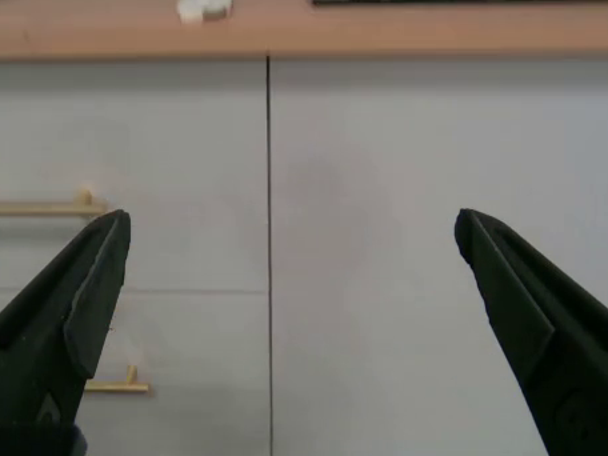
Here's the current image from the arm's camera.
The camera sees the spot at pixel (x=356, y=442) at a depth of 25.0 in.
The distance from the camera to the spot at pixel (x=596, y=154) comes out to 14.7 in.
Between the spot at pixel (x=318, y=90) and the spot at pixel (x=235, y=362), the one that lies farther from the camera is the spot at pixel (x=235, y=362).
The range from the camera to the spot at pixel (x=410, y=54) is 11.8 in.
